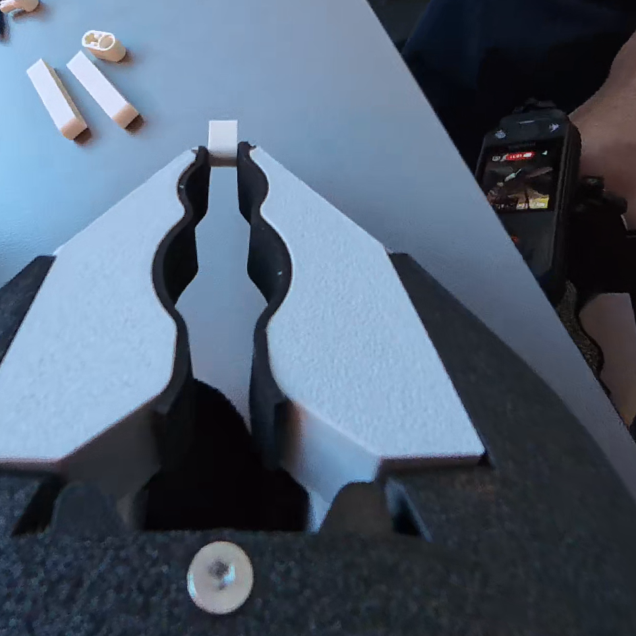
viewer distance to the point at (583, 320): 0.326 m.
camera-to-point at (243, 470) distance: 0.148 m.
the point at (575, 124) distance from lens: 0.289 m.
